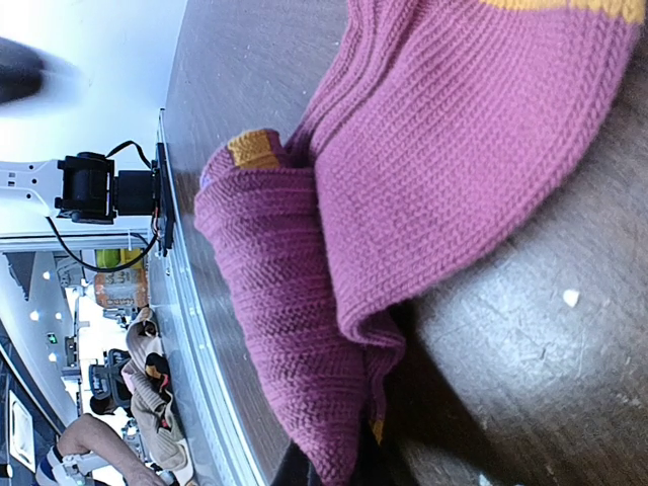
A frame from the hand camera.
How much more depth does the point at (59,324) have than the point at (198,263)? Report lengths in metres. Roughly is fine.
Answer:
approx. 2.89 m
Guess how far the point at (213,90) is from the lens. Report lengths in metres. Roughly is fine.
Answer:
approx. 0.22 m
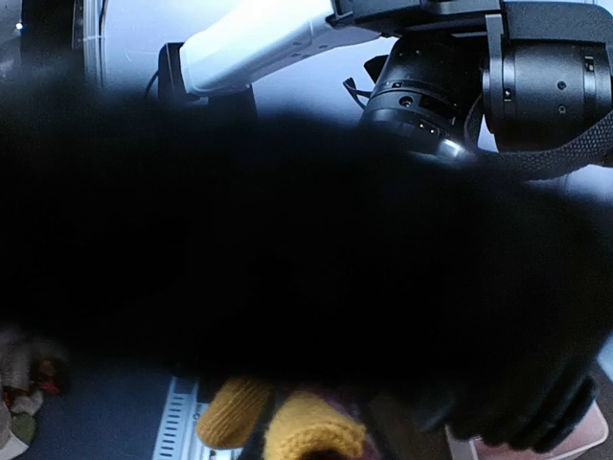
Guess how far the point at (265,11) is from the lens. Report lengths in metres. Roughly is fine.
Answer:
approx. 0.18 m
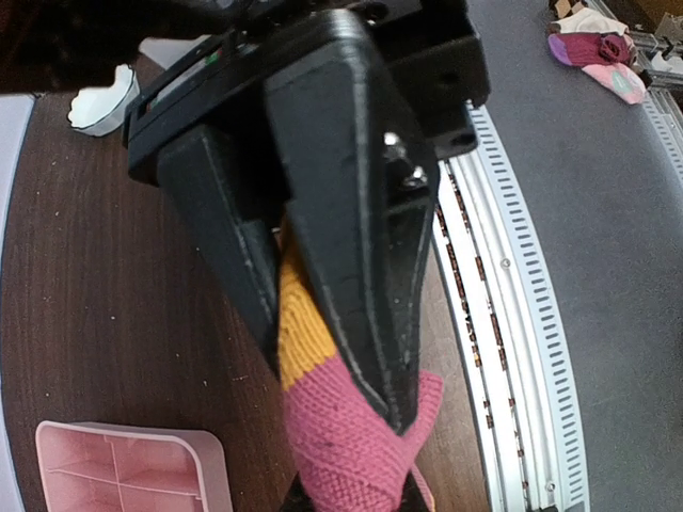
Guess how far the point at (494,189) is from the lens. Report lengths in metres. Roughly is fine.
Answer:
approx. 0.41 m
